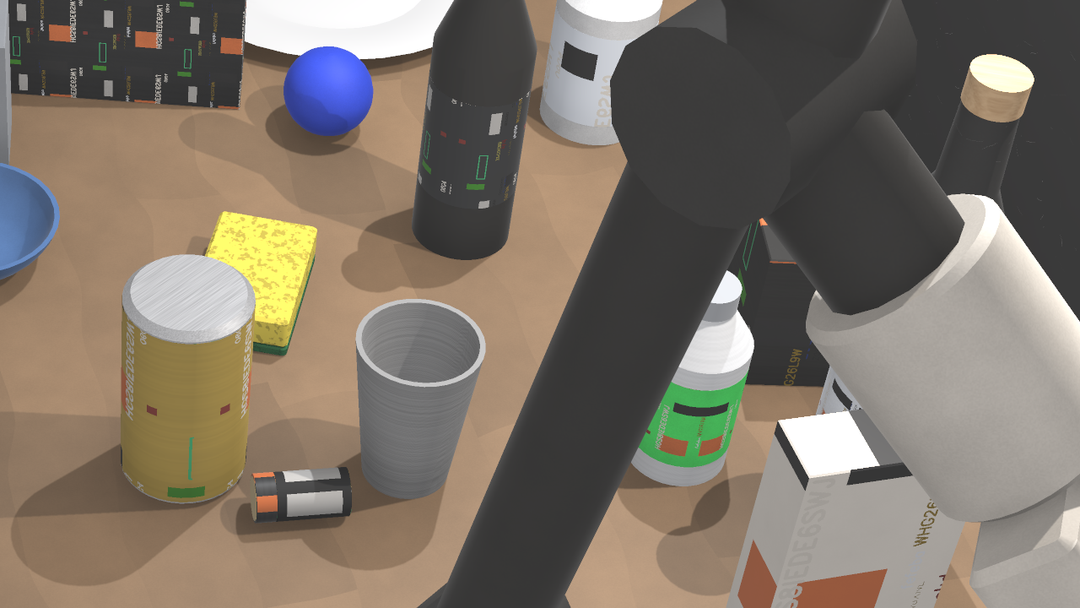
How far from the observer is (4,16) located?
131.9 cm

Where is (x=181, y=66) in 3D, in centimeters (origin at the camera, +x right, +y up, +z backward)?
(-22.6, 15.0, -140.7)

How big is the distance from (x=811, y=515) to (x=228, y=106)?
57.4 cm

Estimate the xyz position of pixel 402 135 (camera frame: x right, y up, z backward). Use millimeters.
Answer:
(-88, 108, -1434)

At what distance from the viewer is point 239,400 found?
1.138 m

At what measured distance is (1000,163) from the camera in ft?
3.436

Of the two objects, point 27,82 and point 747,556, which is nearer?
point 747,556

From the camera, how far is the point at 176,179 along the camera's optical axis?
1371mm

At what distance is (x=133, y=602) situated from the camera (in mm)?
1115

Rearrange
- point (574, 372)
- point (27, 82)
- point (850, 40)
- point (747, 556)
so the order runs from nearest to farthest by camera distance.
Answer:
point (850, 40), point (574, 372), point (747, 556), point (27, 82)

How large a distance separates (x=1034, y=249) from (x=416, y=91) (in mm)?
518

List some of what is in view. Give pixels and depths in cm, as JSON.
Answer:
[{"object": "bottle", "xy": [701, 398], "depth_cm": 118.3}, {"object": "can", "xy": [186, 377], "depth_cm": 110.5}]

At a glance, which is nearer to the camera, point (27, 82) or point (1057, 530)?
point (1057, 530)

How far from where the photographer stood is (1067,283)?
5.429 feet

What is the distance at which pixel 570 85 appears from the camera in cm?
142.8

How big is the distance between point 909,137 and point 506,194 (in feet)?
2.072

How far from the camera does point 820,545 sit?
102.8cm
